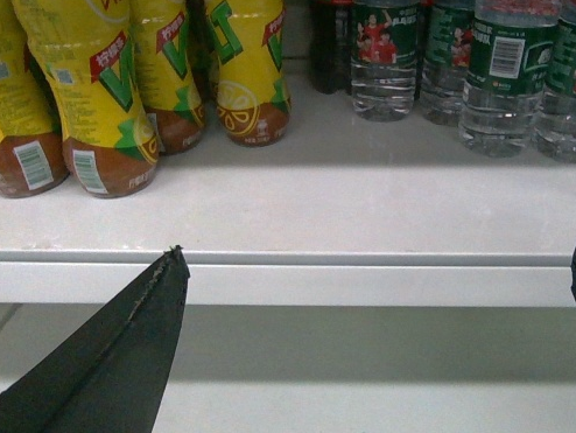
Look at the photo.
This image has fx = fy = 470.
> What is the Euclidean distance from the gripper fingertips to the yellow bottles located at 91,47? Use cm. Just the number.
27.4
